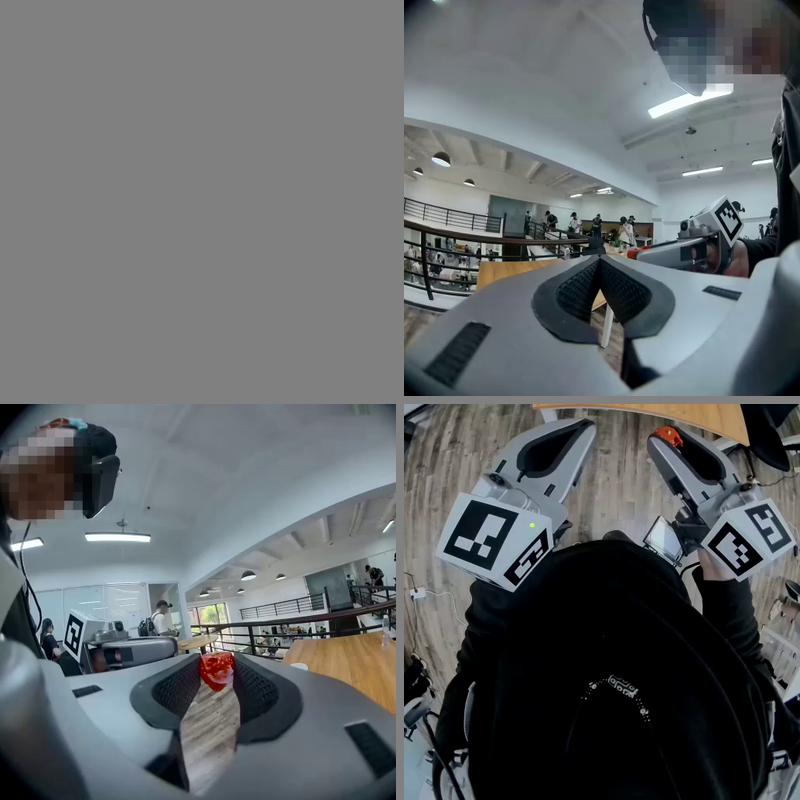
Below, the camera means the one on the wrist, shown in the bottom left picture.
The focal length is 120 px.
Q: Find the distance between the single red strawberry at (217, 668) and the camera.
A: 0.09 metres
Q: What depth does the camera see the surface at (258, 590) at?
A: 5.03 metres
Q: Could you estimate how far the surface at (151, 531) is from the camera?
A: 2.01 metres
Q: What's farther from the viewpoint: the surface at (287, 554) or the surface at (209, 574)?
A: the surface at (287, 554)
